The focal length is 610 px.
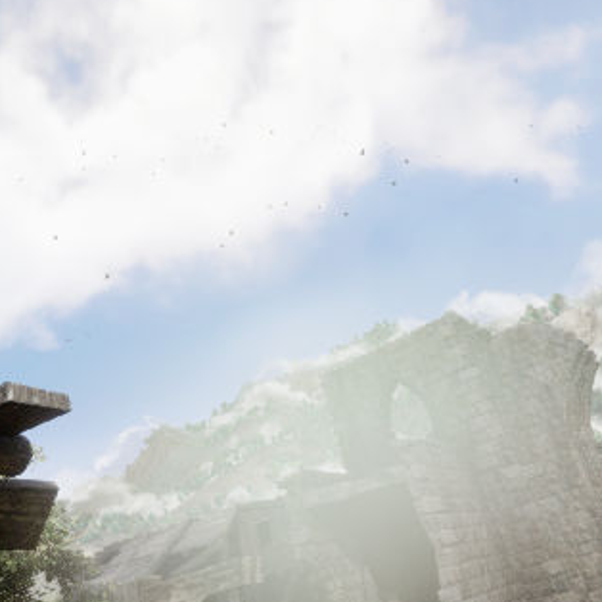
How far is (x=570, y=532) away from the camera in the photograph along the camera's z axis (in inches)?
744

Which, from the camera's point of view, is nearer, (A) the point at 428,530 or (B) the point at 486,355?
(A) the point at 428,530

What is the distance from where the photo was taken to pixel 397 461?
2201 centimetres

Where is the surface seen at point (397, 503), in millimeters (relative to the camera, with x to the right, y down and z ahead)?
(3205, 6792, 20824)

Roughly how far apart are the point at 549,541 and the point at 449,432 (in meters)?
4.34

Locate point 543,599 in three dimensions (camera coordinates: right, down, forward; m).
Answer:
(7.07, 8.75, 18.45)

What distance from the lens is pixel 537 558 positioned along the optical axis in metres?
18.8

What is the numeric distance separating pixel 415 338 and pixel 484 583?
868 cm

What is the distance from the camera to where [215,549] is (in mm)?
24933

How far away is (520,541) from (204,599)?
1701cm

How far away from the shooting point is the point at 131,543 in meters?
28.5

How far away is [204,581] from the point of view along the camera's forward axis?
15.5 feet

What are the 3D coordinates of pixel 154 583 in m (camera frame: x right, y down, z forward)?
(-1.28, 2.46, 5.31)

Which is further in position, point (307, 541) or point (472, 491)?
point (472, 491)

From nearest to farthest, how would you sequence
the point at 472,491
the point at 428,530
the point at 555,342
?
the point at 428,530 → the point at 472,491 → the point at 555,342

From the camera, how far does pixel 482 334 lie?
2185 centimetres

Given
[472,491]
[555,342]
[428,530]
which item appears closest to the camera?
[428,530]

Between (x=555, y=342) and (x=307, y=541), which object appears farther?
(x=555, y=342)

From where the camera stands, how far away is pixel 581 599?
18.2 meters

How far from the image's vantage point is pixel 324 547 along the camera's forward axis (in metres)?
17.1

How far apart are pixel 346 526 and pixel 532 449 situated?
6.53 metres

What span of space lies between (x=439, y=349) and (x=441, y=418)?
2.42m

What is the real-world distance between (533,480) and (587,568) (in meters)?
2.73
